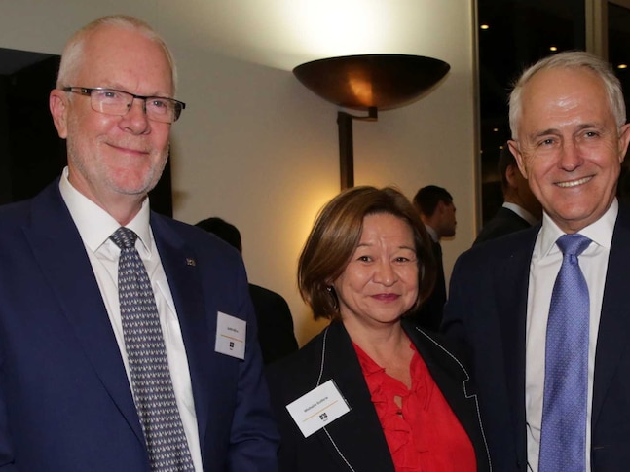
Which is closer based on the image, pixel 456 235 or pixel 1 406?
pixel 1 406

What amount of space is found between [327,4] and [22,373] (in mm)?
3937

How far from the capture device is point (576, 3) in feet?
24.2

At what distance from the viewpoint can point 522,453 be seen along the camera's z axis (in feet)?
6.22

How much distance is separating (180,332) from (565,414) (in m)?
0.91

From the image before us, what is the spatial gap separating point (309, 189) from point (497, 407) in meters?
2.99

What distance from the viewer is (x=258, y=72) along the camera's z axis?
4559mm

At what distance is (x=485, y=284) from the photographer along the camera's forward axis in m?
2.13

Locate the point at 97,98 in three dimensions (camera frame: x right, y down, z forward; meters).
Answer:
(-0.47, -0.30, 1.71)

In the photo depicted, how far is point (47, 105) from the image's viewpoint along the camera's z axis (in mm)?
3567

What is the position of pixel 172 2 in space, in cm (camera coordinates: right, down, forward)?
(-75, -123, 413)

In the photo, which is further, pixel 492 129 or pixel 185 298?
pixel 492 129

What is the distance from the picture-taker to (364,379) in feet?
6.74

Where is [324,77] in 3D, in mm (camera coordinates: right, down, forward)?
(58, -935, 4590)

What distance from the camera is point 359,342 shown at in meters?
2.16

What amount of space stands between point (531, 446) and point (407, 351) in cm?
44

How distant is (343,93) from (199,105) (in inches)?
36.8

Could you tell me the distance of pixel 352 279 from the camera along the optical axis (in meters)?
2.12

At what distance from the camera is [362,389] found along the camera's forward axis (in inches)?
79.7

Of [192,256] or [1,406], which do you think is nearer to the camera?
[1,406]

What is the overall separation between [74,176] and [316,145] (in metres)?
3.24

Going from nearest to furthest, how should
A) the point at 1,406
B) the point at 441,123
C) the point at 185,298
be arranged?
the point at 1,406, the point at 185,298, the point at 441,123

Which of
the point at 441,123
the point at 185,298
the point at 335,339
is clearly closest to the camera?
the point at 185,298
